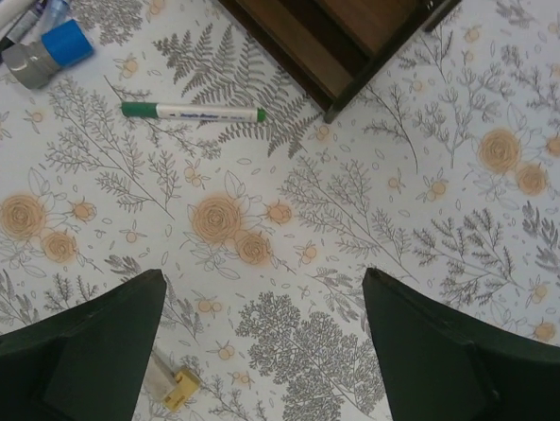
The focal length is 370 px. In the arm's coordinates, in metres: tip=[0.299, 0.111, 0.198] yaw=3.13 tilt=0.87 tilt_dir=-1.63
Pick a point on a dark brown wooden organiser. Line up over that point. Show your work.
Dark brown wooden organiser: at (332, 43)
Going straight down, the gripper lands at: (256, 249)
Offset right in the picture ≈ 0.058 m
Offset up in the picture ≈ 0.160 m
Picture right, in the arm's axes = (cos(yaw), sin(yaw)) = (cos(3.13), sin(3.13)) = (-1.000, 0.012)
Picture up, in the arm's axes = (-sin(yaw), cos(yaw)) = (-0.012, -1.000)
Move = offset right × picture right + offset up × picture up = 0.058 × (-1.000, 0.012) + 0.160 × (-0.012, -1.000) = (-0.060, -0.159) m
Target = tip + move = (0.299, 0.111) + (-0.060, -0.159) = (0.239, -0.048) m
Distance to move = √((-0.060)² + (-0.159)²) = 0.170 m
Lined up to begin with (within 0.02 m)? 0.170 ≥ 0.02, so no
